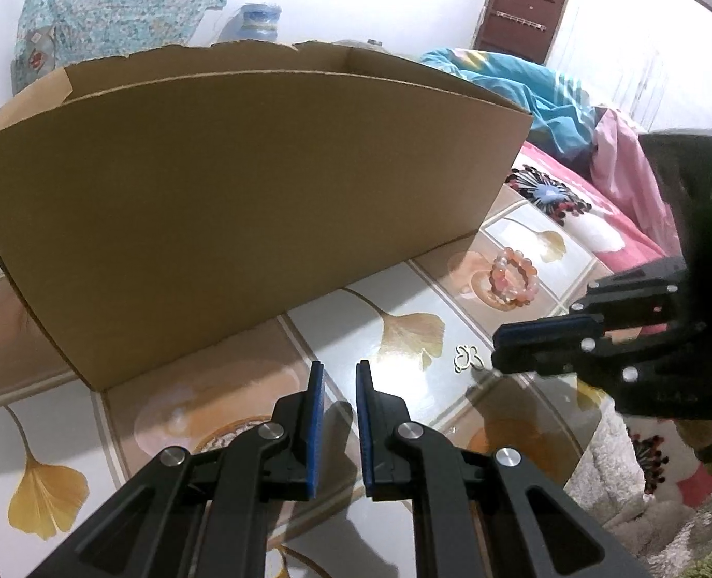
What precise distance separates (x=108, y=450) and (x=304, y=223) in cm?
12.2

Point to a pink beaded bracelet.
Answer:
[514, 280]

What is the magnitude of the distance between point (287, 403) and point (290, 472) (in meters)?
0.03

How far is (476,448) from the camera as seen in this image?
126mm

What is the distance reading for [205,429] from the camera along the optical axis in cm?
10.6

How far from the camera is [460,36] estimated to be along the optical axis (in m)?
2.16

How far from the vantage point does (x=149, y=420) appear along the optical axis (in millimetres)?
100

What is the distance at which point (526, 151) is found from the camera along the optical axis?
46.7 centimetres

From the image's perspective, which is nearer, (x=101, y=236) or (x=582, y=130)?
(x=101, y=236)

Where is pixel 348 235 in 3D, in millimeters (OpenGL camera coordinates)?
(-3, 24, -142)

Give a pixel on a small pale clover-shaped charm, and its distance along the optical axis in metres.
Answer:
(468, 360), 0.161 metres

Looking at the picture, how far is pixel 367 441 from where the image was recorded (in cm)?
7.8

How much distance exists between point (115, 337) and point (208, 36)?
84.82 inches

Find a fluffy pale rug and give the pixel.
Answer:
[623, 482]

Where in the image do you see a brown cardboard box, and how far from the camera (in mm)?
(235, 212), 92 mm

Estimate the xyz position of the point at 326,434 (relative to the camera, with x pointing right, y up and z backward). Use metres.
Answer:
(-0.011, -0.059, -0.118)

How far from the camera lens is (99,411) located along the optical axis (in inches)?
3.67

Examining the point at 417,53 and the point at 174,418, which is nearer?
the point at 174,418

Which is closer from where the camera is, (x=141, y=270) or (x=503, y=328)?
(x=141, y=270)

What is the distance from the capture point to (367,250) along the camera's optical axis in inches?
6.45

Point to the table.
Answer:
[390, 326]

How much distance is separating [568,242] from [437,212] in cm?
17.8
